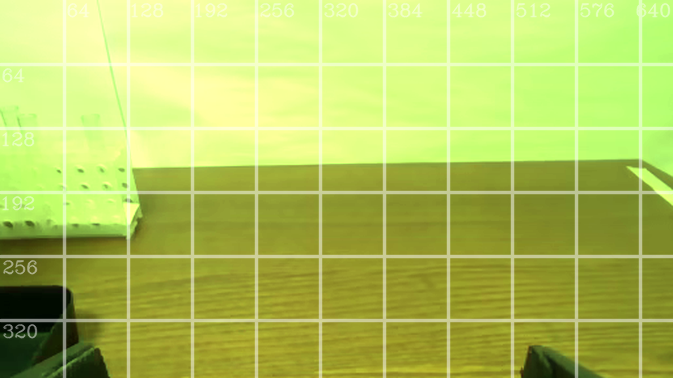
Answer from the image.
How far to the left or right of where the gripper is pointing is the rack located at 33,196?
From here, 29 centimetres to the left.

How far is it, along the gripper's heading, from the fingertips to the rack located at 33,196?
Still 33 centimetres.

